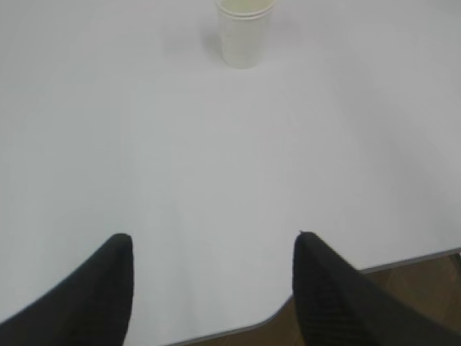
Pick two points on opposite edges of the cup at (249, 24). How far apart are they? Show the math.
Physical size ≈ 5.5 cm
Edge pixels: (219, 24), (267, 24)
Apparent size = 267 - 219 = 48 px
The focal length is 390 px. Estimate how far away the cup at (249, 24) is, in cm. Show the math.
Distance from the camera = focal length × physical size / apparent size = 390 × 5.5 / 48 = 44.7 cm
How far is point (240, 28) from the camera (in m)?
0.436
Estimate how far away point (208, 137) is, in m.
0.424
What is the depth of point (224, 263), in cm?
34.4
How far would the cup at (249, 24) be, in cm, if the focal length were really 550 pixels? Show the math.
Distance from the camera = focal length × physical size / apparent size = 550 × 5.5 / 48 = 63.0 cm
